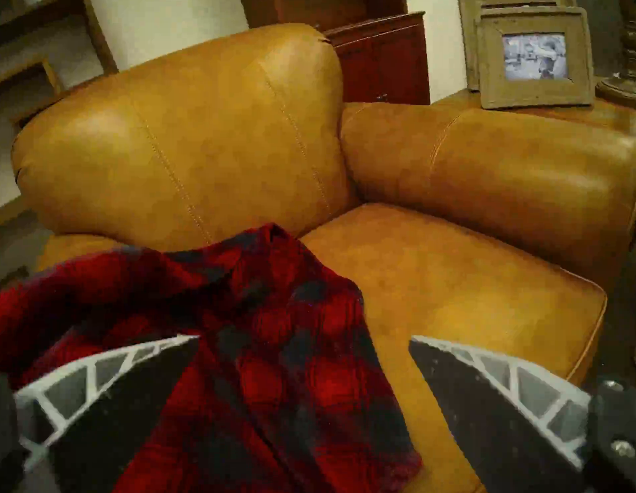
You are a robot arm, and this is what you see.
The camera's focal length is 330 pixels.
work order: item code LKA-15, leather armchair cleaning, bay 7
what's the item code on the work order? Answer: LKA-15
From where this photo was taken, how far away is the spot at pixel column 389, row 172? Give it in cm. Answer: 71.4
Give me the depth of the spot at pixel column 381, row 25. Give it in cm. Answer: 160.4
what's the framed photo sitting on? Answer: it's on the wooden table behind the arm of the chair.
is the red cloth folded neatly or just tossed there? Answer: it's loosely draped and rumpled, not neatly folded.
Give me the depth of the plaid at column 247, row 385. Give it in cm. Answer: 37.8
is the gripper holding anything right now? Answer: no, its fingers are open and don't seem to be holding anything.
